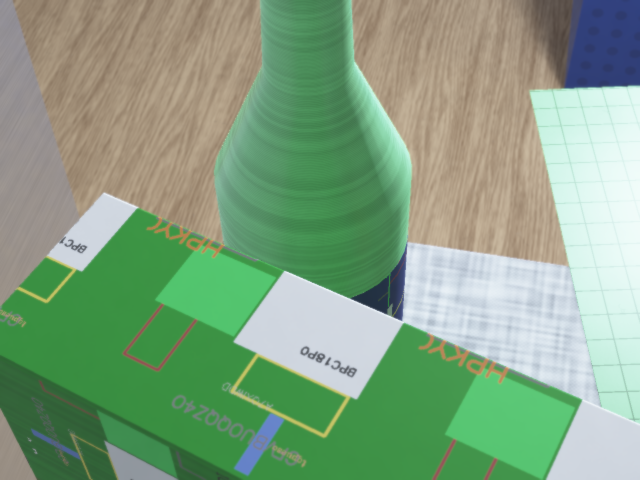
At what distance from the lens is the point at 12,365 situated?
0.758 ft

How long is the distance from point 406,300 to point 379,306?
16.8 centimetres

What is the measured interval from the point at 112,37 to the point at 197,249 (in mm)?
1904

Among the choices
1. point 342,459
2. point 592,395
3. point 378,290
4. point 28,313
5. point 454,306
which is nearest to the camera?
point 342,459

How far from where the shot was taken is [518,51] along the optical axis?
201.6 centimetres

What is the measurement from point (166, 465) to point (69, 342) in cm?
3.5

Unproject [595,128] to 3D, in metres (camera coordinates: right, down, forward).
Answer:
(0.177, -0.072, 0.673)

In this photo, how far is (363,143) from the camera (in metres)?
0.369

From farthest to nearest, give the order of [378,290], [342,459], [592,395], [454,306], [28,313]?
[454,306]
[592,395]
[378,290]
[28,313]
[342,459]

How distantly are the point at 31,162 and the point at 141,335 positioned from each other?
397 mm

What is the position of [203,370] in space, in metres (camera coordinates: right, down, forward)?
(-0.025, 0.028, 0.228)

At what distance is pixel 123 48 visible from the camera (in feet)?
6.723

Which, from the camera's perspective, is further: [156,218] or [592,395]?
[592,395]

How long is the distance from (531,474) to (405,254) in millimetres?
222

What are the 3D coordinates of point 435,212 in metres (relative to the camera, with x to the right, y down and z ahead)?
(0.194, -0.046, 1.763)

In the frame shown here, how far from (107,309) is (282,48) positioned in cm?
13.2

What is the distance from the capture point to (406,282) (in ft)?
1.967

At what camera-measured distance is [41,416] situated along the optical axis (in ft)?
0.806

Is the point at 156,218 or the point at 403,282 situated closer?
the point at 156,218

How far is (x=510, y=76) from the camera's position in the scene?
1.971 meters

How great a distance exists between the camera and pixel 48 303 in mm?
241

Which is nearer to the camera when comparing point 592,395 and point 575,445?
point 575,445

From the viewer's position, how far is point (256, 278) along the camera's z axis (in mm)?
244
